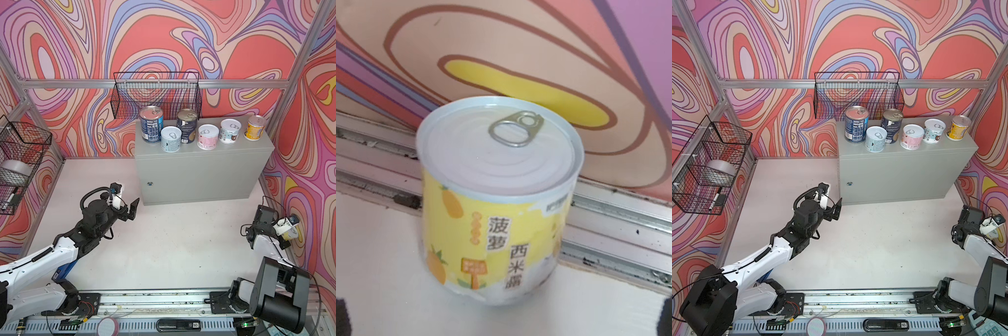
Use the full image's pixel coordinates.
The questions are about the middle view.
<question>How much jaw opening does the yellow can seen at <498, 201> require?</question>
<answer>6.3 cm</answer>
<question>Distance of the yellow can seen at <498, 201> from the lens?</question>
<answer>12.9 cm</answer>
